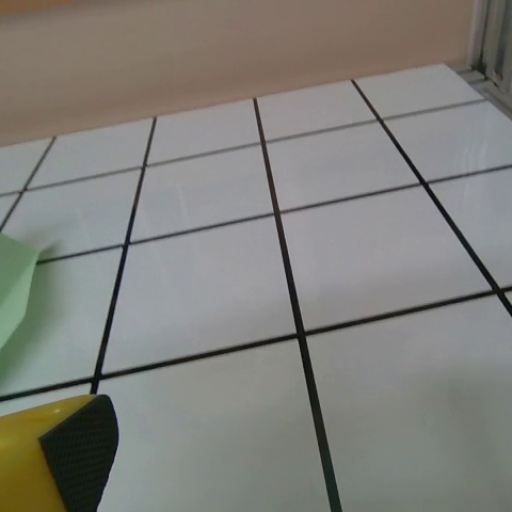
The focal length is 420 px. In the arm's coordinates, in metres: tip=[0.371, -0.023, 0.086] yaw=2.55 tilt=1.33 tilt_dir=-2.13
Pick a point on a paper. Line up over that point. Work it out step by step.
Paper: at (2, 264)
Where the gripper would land: below the image
Offset right in the image ~ -0.194 m
Offset up in the image ~ 0.140 m
Image right, in the arm's axes = (cos(yaw), sin(yaw)) = (cos(2.55), sin(2.55)) = (-0.830, 0.558)
Image up, in the arm's axes = (-sin(yaw), cos(yaw)) = (-0.558, -0.830)
Move = offset right * image right + offset up * image up = -0.194 * (-0.830, 0.558) + 0.140 * (-0.558, -0.830) = (0.083, -0.224) m
Goal = tip + move = (0.371, -0.023) + (0.083, -0.224) = (0.454, -0.247) m
Distance to move = sqrt(0.083**2 + (-0.224)**2) = 0.239 m
Already lined up (within 0.02 m)? 0.239 >= 0.02, so no
